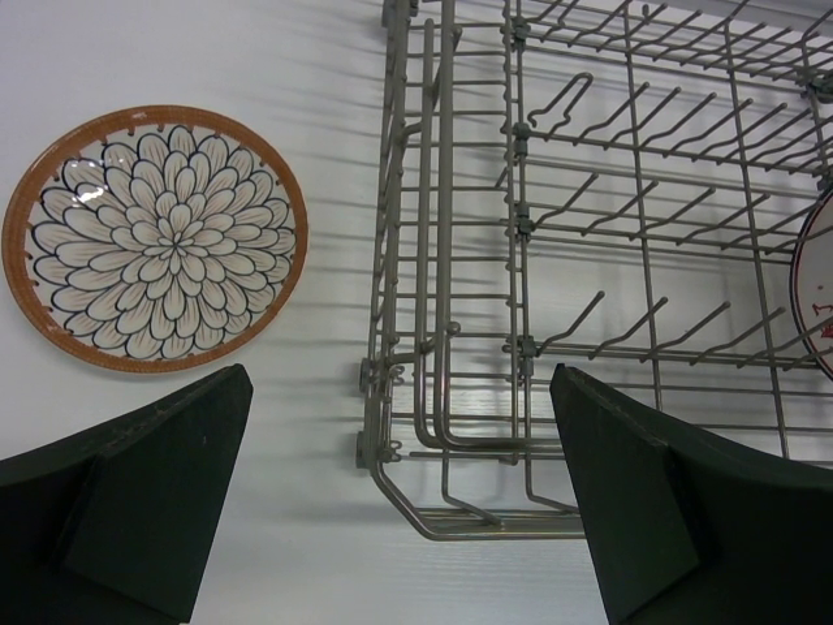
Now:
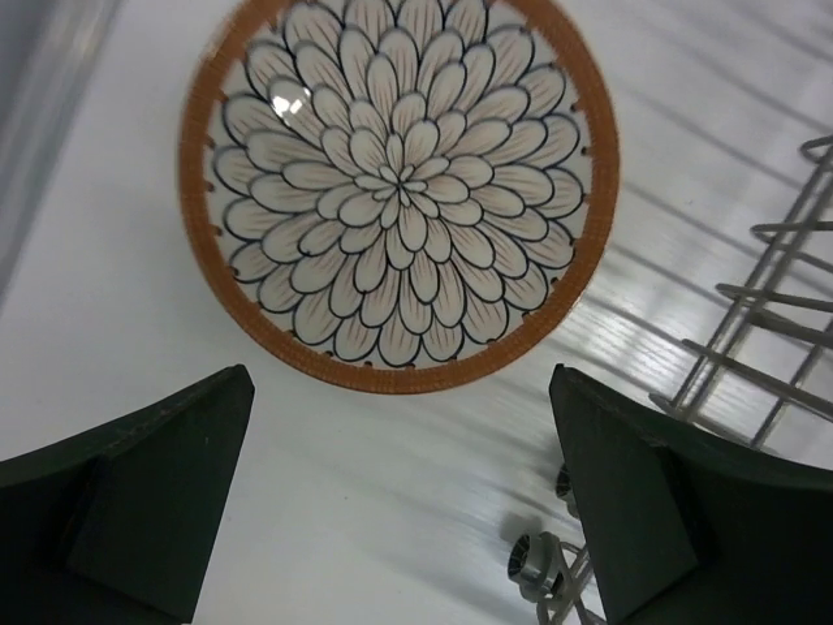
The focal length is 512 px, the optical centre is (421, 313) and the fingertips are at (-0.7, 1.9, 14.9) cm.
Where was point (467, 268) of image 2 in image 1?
[240, 277]
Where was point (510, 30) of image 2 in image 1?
[209, 139]
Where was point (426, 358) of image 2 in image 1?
[230, 336]
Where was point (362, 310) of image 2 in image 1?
[177, 330]
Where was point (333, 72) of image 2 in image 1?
[107, 196]
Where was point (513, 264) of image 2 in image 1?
[267, 263]
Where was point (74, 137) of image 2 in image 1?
out of view
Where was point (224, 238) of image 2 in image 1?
[55, 313]
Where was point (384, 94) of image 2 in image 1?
[146, 198]
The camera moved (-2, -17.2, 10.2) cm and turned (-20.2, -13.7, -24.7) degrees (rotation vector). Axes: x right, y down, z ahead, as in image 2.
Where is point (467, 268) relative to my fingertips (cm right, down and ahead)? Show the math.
Same point in image 1: (240, 277)
Lens distortion: small
Corrected for the turn = (240, 277) rotated by (20.2, 13.7, 24.7) degrees = (428, 41)
Parallax in y = 41 - 268 = -227 px
Pixels from centre = 41 - 313 = -272 px
Depth = (focal length * move down - pixels from centre * move ahead) / parallax = (512 * (-17.2) - (-272) * 10.2) / (-227) = (-8806.4 - (-2774.4)) / (-227) = -6032 / (-227) = 26.6 cm
Right of the camera = (x - centre x) * depth / focal length = (467 - 421) * 26.6 / 512 = 2.4 cm
Down from the camera = (y - centre y) * depth / focal length = (268 - 313) * 26.6 / 512 = -2.3 cm
Offset = (right, down, depth) - fingertips = (2.4, -2.3, 26.6) - (-0.7, 1.9, 14.9) = (3.1, -4.2, 11.7) cm
Between the fingers? no
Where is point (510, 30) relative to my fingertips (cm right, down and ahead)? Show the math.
Same point in image 1: (209, 139)
Lens distortion: small
Corrected for the turn = (209, 139) rotated by (20.2, 13.7, 24.7) degrees = (456, -144)
Parallax in y = -144 - 30 = -174 px
Pixels from centre = -144 - 313 = -457 px
Depth = (focal length * move down - pixels from centre * move ahead) / parallax = (512 * (-17.2) - (-457) * 10.2) / (-174) = (-8806.4 - (-4661.4)) / (-174) = -4145 / (-174) = 23.8 cm
Right of the camera = (x - centre x) * depth / focal length = (510 - 421) * 23.8 / 512 = 4.1 cm
Down from the camera = (y - centre y) * depth / focal length = (30 - 313) * 23.8 / 512 = -13.2 cm
Offset = (right, down, depth) - fingertips = (4.1, -13.2, 23.8) - (-0.7, 1.9, 14.9) = (4.8, -15.1, 8.9) cm
Between the fingers? no
